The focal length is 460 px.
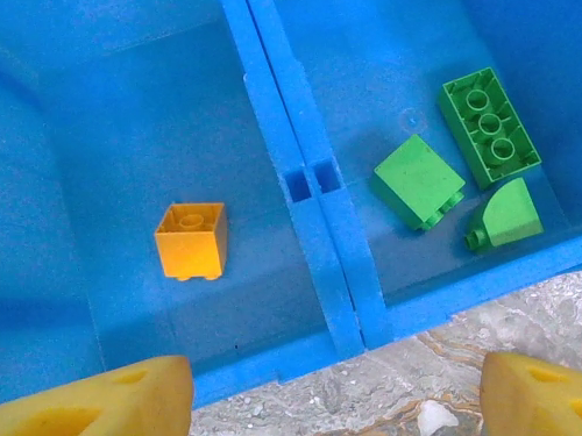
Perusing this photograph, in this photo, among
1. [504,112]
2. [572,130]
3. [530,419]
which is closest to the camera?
[530,419]

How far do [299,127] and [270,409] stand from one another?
0.17 m

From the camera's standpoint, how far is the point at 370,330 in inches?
7.34

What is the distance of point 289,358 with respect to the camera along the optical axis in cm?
20.3

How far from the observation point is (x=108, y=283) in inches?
10.80

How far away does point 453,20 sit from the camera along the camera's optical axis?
28.7 centimetres

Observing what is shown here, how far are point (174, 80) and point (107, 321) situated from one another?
15.2 centimetres

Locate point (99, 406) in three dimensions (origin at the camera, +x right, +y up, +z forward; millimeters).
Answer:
(-29, -29, 73)

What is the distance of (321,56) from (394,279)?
0.15m

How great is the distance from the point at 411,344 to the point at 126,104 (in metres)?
0.23

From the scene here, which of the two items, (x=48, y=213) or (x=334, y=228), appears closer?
(x=334, y=228)

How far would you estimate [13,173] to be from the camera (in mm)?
248

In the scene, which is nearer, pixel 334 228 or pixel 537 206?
pixel 334 228

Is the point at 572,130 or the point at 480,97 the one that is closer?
the point at 572,130

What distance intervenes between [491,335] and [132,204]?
8.82 inches

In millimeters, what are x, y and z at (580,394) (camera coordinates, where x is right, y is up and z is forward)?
(45, -28, 67)

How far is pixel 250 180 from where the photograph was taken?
27.8cm

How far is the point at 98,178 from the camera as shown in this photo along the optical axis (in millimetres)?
288

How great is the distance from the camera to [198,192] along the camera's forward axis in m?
0.28

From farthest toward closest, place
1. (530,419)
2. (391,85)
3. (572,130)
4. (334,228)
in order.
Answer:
(391,85) → (572,130) → (334,228) → (530,419)

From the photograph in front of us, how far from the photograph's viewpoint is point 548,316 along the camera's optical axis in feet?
0.82

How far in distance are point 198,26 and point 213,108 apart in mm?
59

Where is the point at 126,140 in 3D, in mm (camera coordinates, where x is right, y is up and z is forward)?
(-102, 49, 291)
